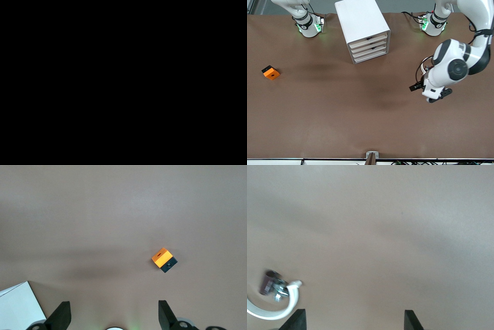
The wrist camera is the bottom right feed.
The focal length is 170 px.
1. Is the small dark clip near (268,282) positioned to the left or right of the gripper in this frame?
Left.
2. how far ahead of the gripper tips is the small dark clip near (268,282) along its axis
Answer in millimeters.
247 millimeters.
